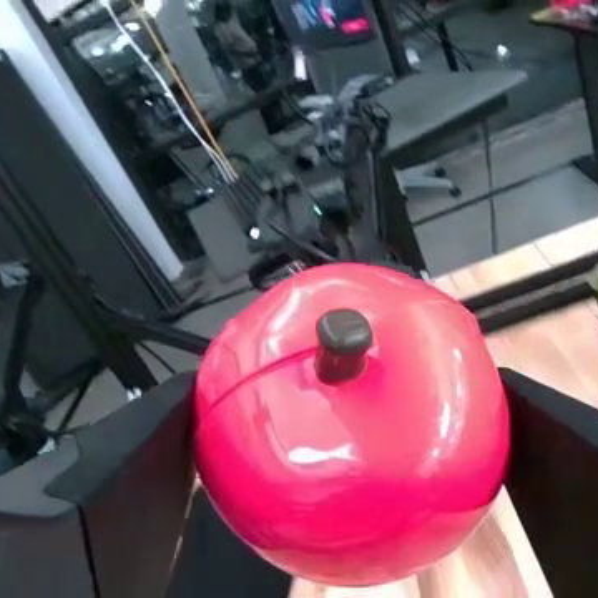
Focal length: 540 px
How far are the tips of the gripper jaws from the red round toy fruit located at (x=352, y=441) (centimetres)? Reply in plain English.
Straight-line range from the fingertips to the red round toy fruit located at (x=352, y=441): 2.9 centimetres.
